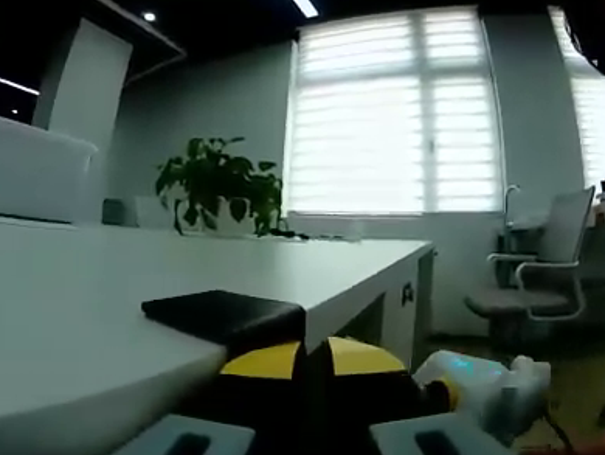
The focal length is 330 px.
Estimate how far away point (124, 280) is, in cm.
17.0
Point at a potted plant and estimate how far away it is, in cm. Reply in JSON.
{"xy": [203, 179], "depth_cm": 96.7}
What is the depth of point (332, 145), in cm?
275.2
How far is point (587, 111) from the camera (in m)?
1.866
